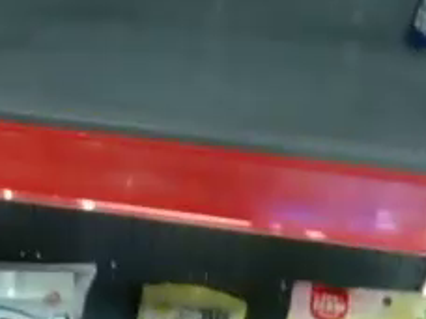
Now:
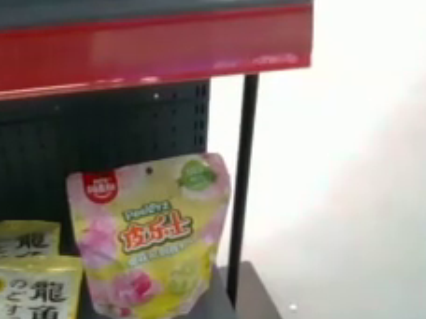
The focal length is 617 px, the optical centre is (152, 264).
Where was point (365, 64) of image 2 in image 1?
out of view
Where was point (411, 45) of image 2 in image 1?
out of view
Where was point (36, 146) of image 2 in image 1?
hidden
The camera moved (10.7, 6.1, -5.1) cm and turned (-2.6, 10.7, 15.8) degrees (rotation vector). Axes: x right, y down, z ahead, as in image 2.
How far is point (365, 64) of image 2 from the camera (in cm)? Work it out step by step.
Match in image 1: out of view, so can't triangulate
Depth ≈ 223.8 cm
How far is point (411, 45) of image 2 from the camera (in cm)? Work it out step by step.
Match in image 1: out of view, so can't triangulate
Depth ≈ 233.7 cm
